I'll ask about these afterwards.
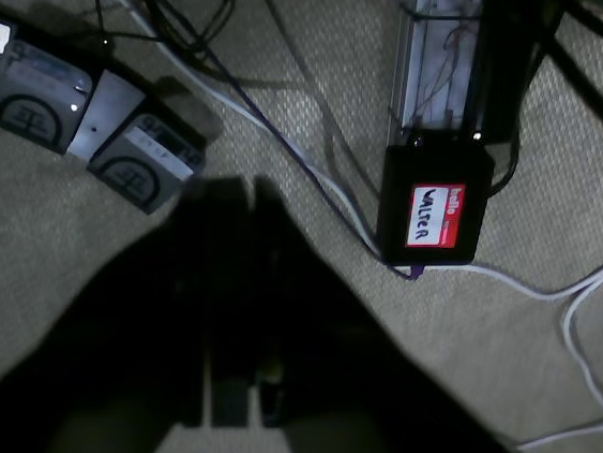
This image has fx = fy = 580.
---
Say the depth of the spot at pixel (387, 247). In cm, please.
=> 61.9 centimeters
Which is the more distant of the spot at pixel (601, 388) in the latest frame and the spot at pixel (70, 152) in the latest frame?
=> The spot at pixel (601, 388) in the latest frame
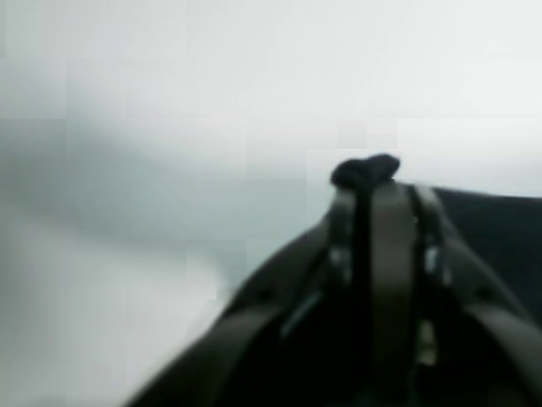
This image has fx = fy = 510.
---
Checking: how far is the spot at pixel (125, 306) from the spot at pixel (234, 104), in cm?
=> 10.2 centimeters
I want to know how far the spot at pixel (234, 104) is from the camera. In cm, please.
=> 24.6 centimeters
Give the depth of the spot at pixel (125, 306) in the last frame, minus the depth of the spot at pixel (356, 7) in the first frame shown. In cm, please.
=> -31.5 centimeters
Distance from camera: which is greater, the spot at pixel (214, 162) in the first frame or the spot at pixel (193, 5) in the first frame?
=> The spot at pixel (214, 162) in the first frame
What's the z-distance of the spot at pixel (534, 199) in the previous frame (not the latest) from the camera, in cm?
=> 74.3 centimeters
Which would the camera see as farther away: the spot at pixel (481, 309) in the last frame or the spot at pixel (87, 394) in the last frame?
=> The spot at pixel (87, 394) in the last frame
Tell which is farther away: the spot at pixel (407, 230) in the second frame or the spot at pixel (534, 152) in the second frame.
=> The spot at pixel (534, 152) in the second frame
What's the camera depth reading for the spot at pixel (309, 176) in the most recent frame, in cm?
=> 23.5 centimeters
